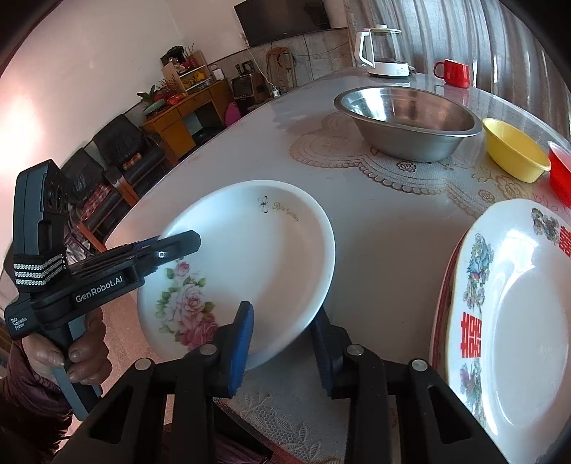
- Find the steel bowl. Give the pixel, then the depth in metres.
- <407, 117>, 0.213 m
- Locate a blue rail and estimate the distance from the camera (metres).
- I'd need a view that shows the blue rail, and this one doesn't.
